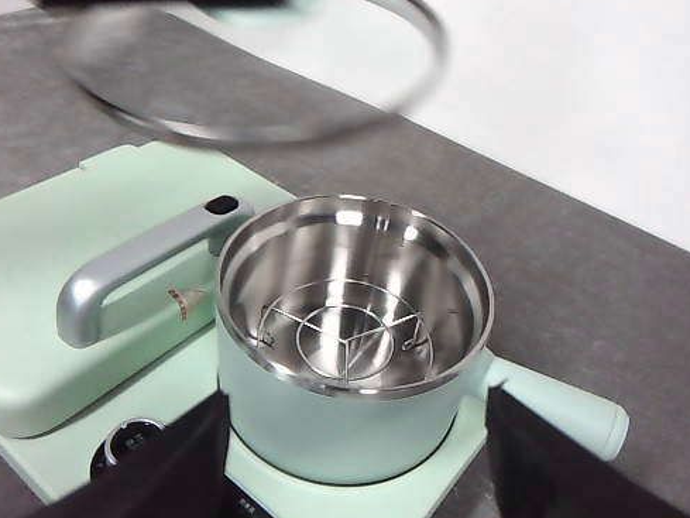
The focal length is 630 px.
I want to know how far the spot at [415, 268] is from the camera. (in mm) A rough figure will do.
399
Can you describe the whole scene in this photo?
A mint green cooking appliance sits on a dark grey surface, with a matching steel-lined pot on it that holds a wire rack. A blurry, see-through round lid is above and behind the pot, and a rounded green cover with a silver handle is to the left. Dark gripper parts show at the bottom edge, and the background at the upper right is white.
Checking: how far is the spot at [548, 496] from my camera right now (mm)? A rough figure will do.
90
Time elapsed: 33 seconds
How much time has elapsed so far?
33 seconds have elapsed.
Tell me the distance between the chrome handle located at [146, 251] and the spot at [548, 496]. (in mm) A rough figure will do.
319
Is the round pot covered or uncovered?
The pot is uncovered.
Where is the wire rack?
Inside the pot
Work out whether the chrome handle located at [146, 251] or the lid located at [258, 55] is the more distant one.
lid
